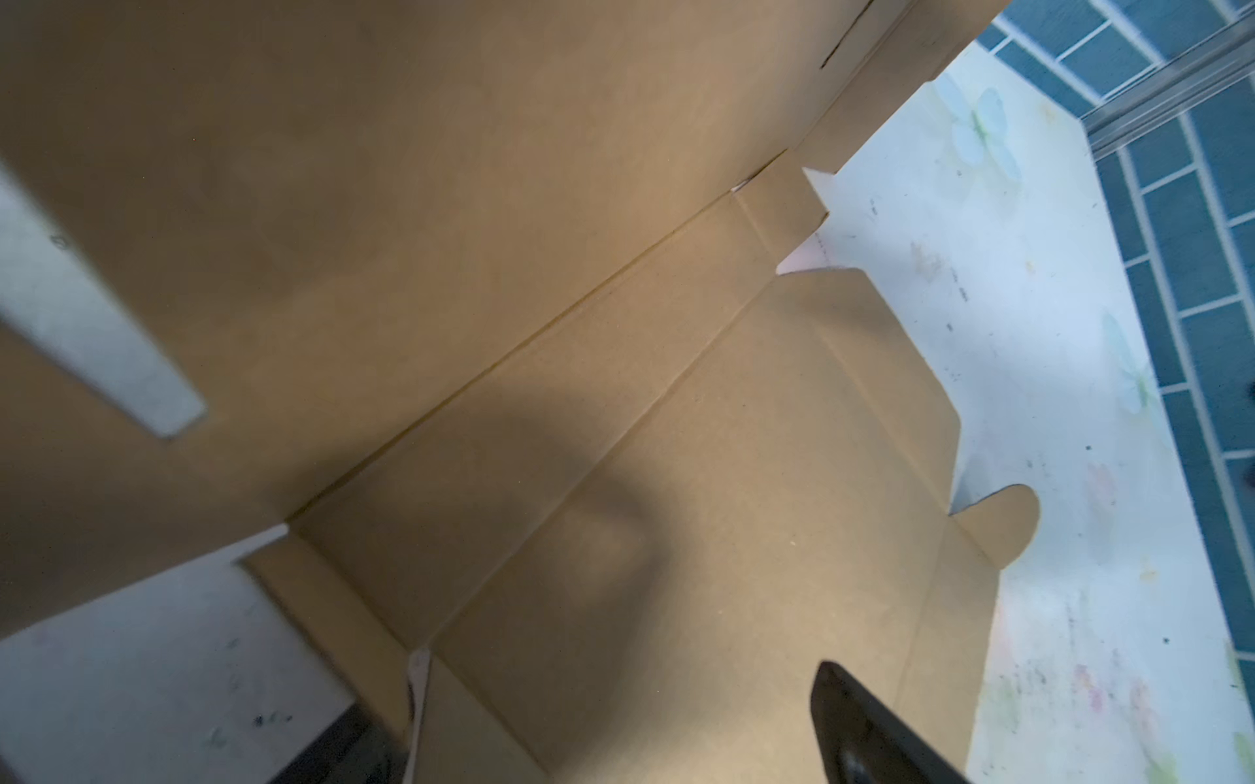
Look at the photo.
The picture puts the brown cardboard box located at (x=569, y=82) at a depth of 2.7 in.
